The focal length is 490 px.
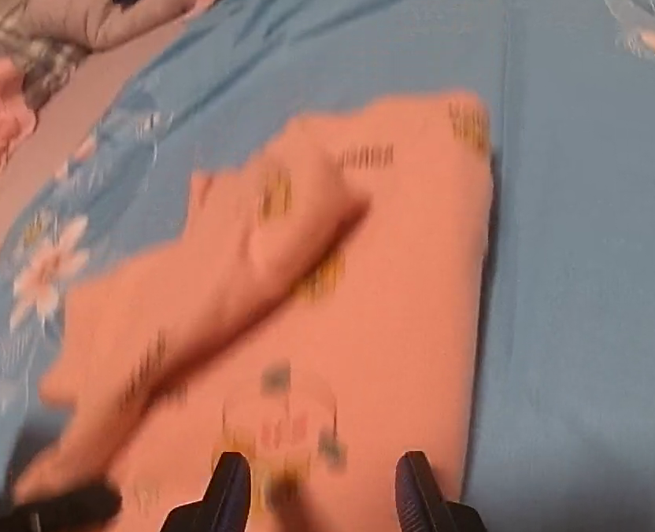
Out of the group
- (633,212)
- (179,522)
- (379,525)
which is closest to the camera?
(179,522)

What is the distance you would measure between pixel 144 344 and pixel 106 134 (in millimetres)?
382

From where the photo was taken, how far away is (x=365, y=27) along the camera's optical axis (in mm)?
390

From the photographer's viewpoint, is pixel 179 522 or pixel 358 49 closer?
pixel 179 522

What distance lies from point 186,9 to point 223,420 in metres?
0.774

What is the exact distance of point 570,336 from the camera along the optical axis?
0.162 metres

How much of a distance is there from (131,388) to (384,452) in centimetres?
9.8

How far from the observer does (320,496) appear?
0.422 feet

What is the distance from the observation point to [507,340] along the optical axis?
0.171 m

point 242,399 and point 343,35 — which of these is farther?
point 343,35

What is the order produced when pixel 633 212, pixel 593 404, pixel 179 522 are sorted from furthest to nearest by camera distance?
pixel 633 212 > pixel 593 404 > pixel 179 522

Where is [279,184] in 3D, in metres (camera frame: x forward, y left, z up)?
(0.177, 0.017, 0.030)

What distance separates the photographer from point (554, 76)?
0.867ft

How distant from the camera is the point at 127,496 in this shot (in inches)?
6.29

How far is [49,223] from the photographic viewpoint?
415 millimetres

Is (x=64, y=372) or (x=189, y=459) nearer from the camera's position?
(x=189, y=459)

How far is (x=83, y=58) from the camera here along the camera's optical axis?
85.9cm

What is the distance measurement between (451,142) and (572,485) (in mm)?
137

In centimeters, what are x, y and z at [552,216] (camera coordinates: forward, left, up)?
(19.9, -9.9, 2.5)

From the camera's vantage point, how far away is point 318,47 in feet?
1.301

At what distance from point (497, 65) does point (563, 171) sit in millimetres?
116

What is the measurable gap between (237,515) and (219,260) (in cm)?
9.8

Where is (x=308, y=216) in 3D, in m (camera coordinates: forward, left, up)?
(0.170, 0.006, 0.018)
